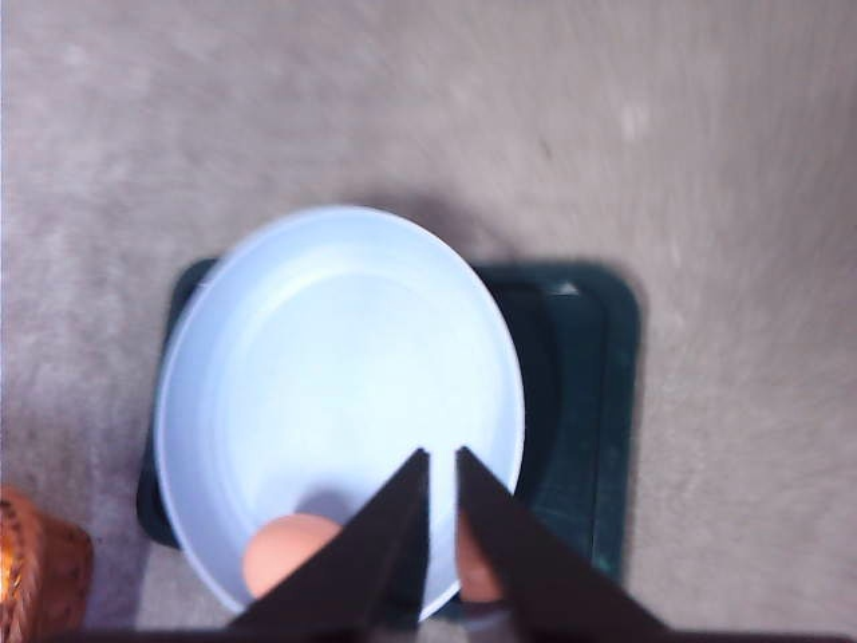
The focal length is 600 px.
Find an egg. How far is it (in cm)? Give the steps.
Pixel: (287, 541)
Edges: (244, 577), (318, 515)
Span in pixels = √((318 - 244)² + (577 - 515)²) = 97 px
Real span ≈ 4.2 cm
Distance = focal length × real span / span in pixels = 600 × 4.2 / 97 = 26.0 cm
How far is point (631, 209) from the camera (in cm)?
27.5
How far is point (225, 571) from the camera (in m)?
0.30
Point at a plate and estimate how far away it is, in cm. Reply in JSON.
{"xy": [343, 344], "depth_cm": 31.0}
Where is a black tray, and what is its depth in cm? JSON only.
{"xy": [572, 318], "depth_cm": 27.3}
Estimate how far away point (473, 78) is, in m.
0.32
